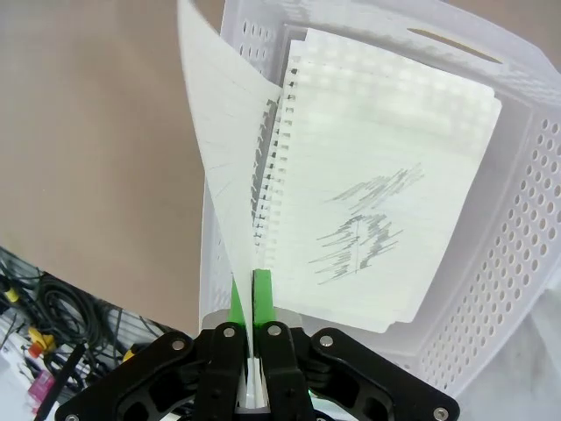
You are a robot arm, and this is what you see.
the depth at the white basket @ (526, 202)?
(A) 17.7 cm (B) 27.8 cm
(A)
Estimate the camera's range to point (481, 343).
(A) 19.6 cm (B) 12.0 cm
(A)
Along the viewing direction, how far away is point (468, 56)?
(A) 13.5 cm (B) 56.1 cm (C) 6.6 cm (D) 27.5 cm
(A)
Calculate the distance from point (394, 407) to the white basket @ (526, 202).
(A) 39.2 cm (B) 18.8 cm (C) 81.9 cm
(B)
Which one is deeper in the image, point (318, 230) or point (405, 387)?
(A) point (318, 230) (B) point (405, 387)
(A)
I'd like to know the distance between point (318, 230) and point (481, 343).
(A) 10.3 cm (B) 15.7 cm
(B)
Work out which of point (394, 407) and point (97, 130) is closer to the camera.
(A) point (97, 130) (B) point (394, 407)
(B)
